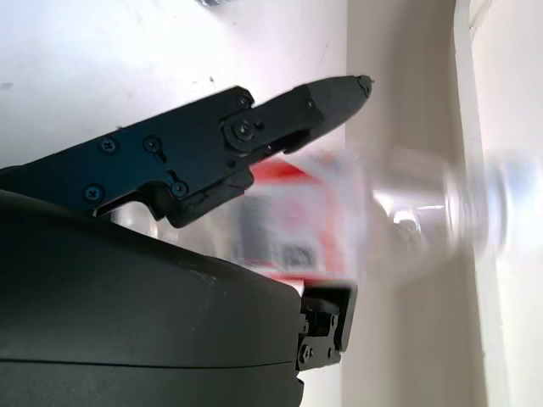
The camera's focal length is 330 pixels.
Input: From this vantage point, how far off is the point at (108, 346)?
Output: ~54 mm
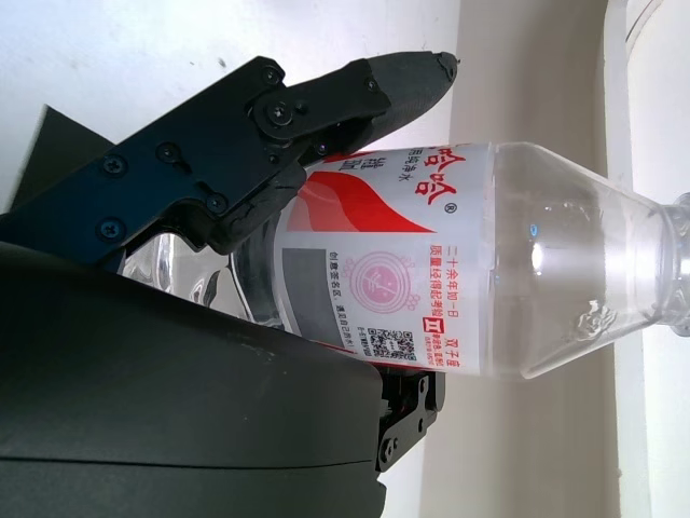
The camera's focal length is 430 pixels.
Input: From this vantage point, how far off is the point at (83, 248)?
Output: ~65 mm
